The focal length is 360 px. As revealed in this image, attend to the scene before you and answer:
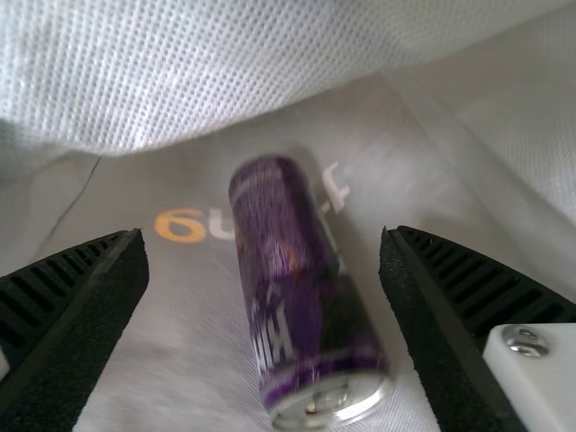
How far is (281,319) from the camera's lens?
145 millimetres

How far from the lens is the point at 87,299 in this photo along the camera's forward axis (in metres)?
0.080

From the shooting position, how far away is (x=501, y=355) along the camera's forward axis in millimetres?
61

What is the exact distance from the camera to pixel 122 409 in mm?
145

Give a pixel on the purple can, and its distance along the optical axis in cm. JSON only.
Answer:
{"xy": [292, 279], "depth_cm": 15.7}

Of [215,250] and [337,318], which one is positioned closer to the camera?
[337,318]

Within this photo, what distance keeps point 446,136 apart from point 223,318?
8.64 inches

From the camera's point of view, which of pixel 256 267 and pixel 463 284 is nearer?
pixel 463 284

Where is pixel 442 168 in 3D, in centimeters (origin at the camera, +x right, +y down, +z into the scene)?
(11.8, -3.6, 26.9)

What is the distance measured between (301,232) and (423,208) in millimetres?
122

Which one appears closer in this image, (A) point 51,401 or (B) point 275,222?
(A) point 51,401

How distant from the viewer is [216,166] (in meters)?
0.312

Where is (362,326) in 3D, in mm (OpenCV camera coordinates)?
(29, 44, 141)

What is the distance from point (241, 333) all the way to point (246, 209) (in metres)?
0.069

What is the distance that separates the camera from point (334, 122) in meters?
0.319

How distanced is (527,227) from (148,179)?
0.291 m

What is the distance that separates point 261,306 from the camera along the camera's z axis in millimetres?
157

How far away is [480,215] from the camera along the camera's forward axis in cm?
24.5
